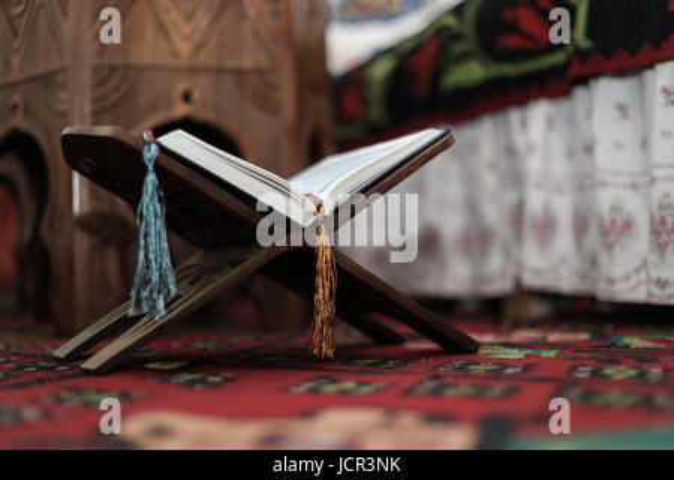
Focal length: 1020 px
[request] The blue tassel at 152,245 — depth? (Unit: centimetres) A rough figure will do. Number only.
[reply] 87
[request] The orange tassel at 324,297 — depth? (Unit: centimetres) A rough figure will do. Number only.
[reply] 91
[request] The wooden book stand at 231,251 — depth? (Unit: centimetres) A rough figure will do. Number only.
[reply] 97
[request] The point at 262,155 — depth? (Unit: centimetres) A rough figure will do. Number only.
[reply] 124
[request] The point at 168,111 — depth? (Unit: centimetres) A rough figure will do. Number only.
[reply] 120
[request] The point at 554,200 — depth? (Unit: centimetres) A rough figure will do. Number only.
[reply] 128
